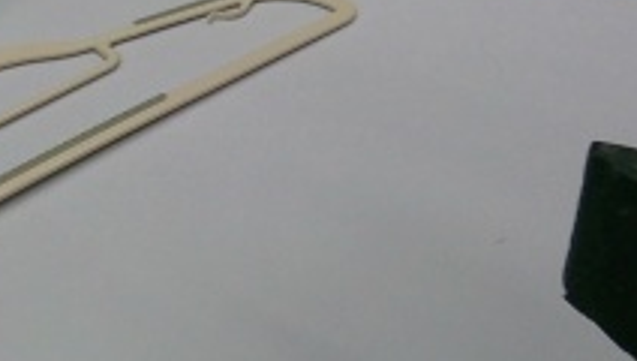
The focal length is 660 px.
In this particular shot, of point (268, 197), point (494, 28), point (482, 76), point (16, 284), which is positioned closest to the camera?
point (16, 284)

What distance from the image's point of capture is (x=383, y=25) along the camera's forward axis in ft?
1.241

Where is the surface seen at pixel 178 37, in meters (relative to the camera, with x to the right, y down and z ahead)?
(-0.082, -0.084, 0.371)

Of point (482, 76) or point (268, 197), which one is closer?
point (268, 197)

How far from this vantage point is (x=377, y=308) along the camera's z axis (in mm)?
249

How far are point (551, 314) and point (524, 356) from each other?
0.021 m

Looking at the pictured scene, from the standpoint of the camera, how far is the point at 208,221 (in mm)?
275

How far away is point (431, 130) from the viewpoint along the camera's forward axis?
1.040ft

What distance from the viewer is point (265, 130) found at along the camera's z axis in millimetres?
315

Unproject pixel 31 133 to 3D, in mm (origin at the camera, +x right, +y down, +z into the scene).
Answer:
(-144, -23, 311)

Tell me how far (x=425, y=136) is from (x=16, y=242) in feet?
0.620

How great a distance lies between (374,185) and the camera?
0.292 meters

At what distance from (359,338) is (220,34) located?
20.5cm

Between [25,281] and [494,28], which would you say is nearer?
[25,281]

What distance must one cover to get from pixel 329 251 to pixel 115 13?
0.220 m

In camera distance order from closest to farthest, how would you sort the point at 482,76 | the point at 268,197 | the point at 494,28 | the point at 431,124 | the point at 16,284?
the point at 16,284 → the point at 268,197 → the point at 431,124 → the point at 482,76 → the point at 494,28

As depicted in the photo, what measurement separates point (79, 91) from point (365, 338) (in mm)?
199

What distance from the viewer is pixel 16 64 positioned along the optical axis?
1.153 ft

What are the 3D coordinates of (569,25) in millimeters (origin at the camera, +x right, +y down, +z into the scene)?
(135, -85, 377)

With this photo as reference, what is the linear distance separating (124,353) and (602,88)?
25.6 cm

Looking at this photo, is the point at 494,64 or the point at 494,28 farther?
the point at 494,28

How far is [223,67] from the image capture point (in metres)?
0.347

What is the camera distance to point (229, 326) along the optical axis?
0.241 m
